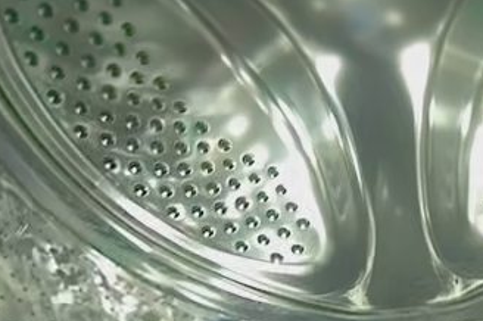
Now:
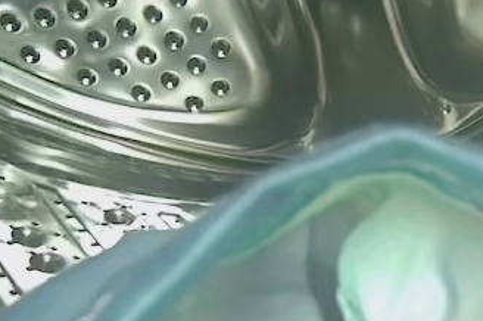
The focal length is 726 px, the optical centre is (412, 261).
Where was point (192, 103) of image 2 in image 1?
[275, 257]
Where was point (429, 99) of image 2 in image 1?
[443, 273]
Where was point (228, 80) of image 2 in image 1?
[304, 244]
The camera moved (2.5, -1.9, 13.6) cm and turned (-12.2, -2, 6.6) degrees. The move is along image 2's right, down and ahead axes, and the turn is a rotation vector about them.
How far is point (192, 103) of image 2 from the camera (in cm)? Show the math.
In image 1: (275, 257)
Lens distortion: small
Corrected for the turn = (275, 257) rotated by (12.2, 2, -6.6) degrees = (290, 115)
Shift in x = 290 - 192 = 98 px
Pixels from centre = 290 - 412 = -122 px
Depth = (focal length · move right - pixels from centre · move ahead) / shift = (726 · 2.5 - (-122) · 13.6) / 98 = (1815 - (-1659.2)) / 98 = 3474.2 / 98 = 35.5 cm
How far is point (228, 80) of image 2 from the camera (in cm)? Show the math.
In image 1: (304, 244)
Lens distortion: small
Corrected for the turn = (304, 244) rotated by (12.2, 2, -6.6) degrees = (317, 98)
Shift in x = 317 - 228 = 89 px
Pixels from centre = 317 - 412 = -95 px
Depth = (focal length · move right - pixels from centre · move ahead) / shift = (726 · 2.5 - (-95) · 13.6) / 89 = (1815 - (-1292)) / 89 = 3107 / 89 = 34.9 cm
